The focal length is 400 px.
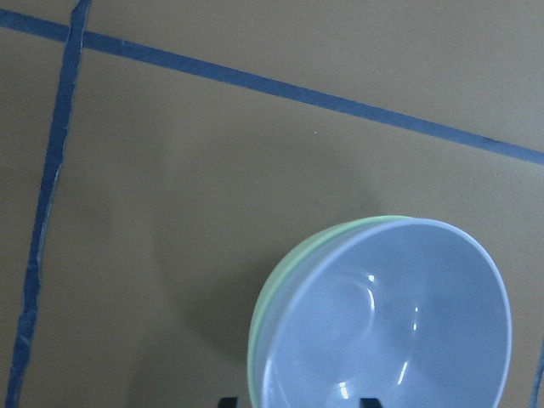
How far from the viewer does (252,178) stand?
0.255m

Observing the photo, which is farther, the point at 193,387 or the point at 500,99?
the point at 500,99

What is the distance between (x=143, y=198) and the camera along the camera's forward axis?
0.784 feet

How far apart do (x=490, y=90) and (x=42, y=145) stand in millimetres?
308

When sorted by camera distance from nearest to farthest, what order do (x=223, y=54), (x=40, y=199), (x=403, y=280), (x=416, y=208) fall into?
(x=40, y=199) → (x=223, y=54) → (x=403, y=280) → (x=416, y=208)

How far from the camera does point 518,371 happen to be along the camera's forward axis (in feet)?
1.066

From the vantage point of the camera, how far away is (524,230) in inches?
12.43

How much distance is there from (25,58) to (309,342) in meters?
0.239

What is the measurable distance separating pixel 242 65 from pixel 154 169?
85 mm

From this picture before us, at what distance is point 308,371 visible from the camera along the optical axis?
10.19 inches

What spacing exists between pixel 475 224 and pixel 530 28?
15.8cm

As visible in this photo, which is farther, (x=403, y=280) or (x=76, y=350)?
(x=403, y=280)

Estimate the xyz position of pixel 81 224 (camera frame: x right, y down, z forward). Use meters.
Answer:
(-0.112, 0.011, 0.231)

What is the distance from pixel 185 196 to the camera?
0.246m

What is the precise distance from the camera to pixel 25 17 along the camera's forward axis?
21.6 cm

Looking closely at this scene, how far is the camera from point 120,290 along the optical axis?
240 mm

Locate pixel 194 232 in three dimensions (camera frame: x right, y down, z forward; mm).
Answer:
(-49, 16, 248)

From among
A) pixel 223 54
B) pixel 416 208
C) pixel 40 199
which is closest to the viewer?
pixel 40 199

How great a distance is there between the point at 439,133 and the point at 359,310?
0.461ft

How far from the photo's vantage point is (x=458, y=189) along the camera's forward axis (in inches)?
11.68

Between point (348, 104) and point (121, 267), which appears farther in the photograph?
point (348, 104)

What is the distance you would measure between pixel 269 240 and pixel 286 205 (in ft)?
0.084

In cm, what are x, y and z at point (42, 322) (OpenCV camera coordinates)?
(-13.4, 6.8, 22.9)
